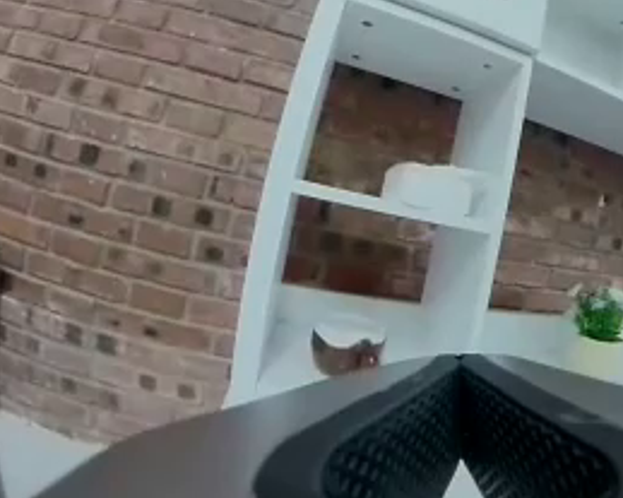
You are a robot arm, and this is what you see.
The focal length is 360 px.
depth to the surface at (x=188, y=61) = 68.4 centimetres
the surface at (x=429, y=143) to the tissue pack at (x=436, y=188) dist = 33.9 centimetres
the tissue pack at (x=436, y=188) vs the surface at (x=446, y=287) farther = the surface at (x=446, y=287)
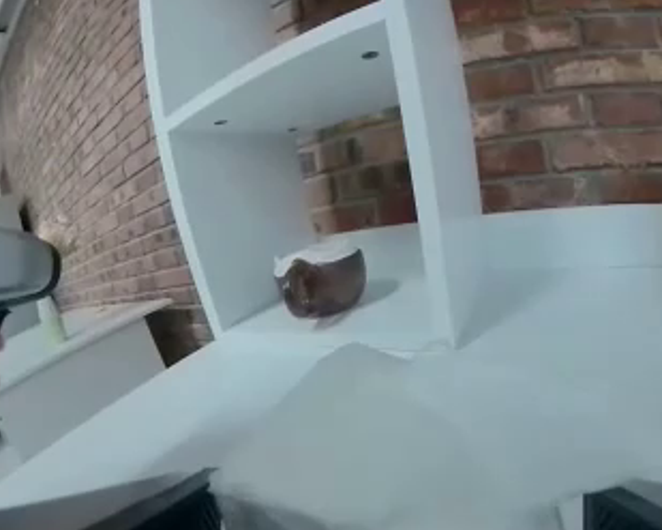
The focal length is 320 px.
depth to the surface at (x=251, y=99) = 31.2 centimetres
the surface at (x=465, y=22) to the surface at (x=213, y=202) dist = 44.0 centimetres
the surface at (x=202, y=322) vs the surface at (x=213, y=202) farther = the surface at (x=202, y=322)
